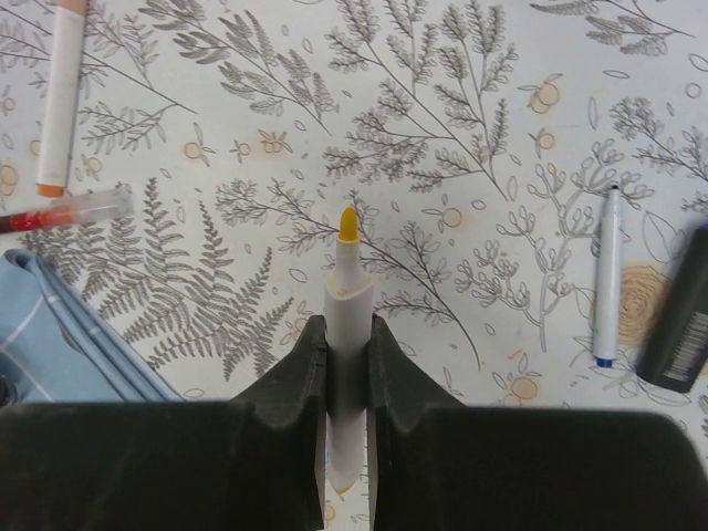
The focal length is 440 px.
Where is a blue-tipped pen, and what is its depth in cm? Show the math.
Position in the image: (604, 277)
Endpoints: (604, 367), (611, 186)
Size in pixels = √((611 - 604)² + (367 - 186)²) = 181 px
Actual size ≈ 8.5 cm
Depth = focal length × actual size / size in pixels = 440 × 8.5 / 181 = 20.7 cm
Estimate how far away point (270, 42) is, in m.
0.207
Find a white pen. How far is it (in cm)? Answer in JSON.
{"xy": [349, 304], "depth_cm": 11.1}
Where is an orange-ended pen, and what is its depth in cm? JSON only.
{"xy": [58, 100], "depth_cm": 22.2}
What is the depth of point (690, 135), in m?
0.191
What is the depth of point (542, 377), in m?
0.217
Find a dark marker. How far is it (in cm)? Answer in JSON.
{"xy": [679, 323], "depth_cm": 19.3}
